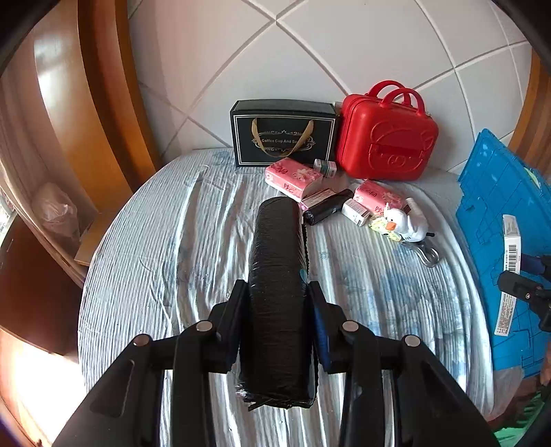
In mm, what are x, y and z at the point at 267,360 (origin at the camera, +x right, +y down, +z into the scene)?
(-3, 55, 79)

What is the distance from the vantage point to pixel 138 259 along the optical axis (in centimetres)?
41.2

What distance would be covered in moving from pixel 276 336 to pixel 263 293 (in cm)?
2.5

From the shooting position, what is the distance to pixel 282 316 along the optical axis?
0.094m

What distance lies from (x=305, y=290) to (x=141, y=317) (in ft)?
1.250

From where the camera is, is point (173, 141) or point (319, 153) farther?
point (173, 141)

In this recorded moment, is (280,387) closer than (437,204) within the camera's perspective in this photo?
Yes

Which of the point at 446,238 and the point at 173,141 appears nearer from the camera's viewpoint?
the point at 446,238

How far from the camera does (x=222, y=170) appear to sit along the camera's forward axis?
606 mm

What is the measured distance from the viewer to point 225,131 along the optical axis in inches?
25.89

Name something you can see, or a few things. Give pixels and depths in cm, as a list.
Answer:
- black roll [277, 292]: 10.5 cm
- striped bedcover [165, 241]: 44.3 cm

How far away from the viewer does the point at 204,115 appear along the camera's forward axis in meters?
0.604

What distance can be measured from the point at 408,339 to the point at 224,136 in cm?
75.2

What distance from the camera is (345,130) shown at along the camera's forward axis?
492 mm

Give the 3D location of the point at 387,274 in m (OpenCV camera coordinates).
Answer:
(0.237, 0.090, 0.395)

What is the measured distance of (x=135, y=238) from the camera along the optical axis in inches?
17.61

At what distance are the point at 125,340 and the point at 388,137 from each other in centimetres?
75.7

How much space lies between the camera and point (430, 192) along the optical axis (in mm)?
569
